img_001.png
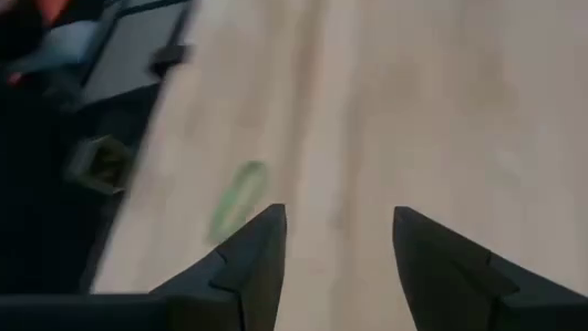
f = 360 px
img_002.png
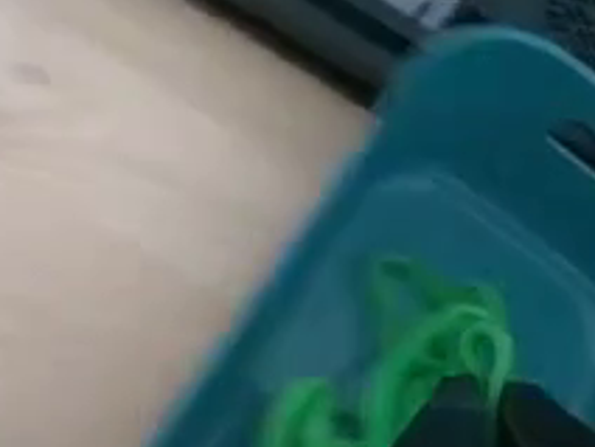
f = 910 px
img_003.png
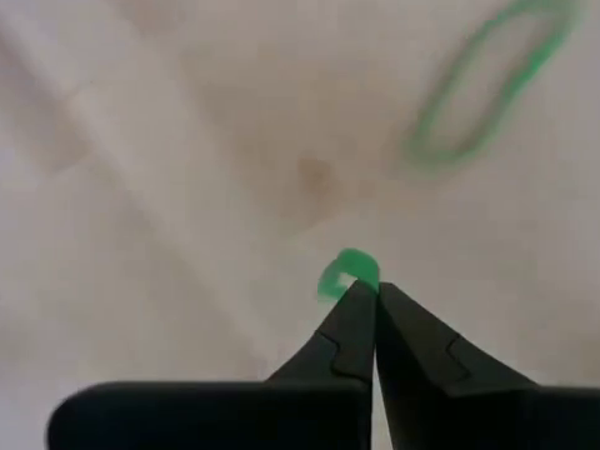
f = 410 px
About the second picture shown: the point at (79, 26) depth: 0.234 metres
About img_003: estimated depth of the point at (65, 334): 0.211 metres
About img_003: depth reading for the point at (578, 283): 0.169 metres
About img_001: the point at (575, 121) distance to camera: 0.229 metres
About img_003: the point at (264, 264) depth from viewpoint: 0.185 metres
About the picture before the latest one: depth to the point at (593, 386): 0.233 metres
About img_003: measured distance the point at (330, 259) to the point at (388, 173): 0.046 metres
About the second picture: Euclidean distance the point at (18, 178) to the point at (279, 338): 0.071 metres
